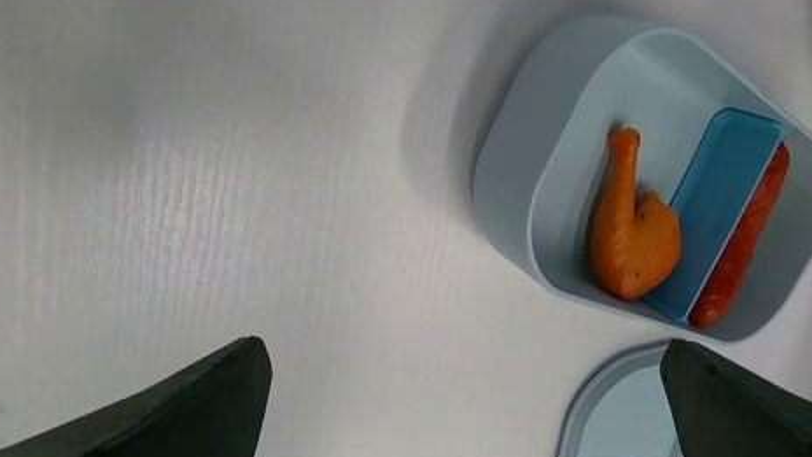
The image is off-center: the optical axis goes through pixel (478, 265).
Express the location of the lid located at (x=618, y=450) relative to the camera as a 3D vector in metres, with the axes being x right, y down, z forward.
(0.079, 0.105, 0.385)
how far away is the red sausage from the gripper's fingertips in x, y and z? use metres and camera axes x right, y down, z forward, measuring from the fingertips.
(0.116, -0.010, 0.167)
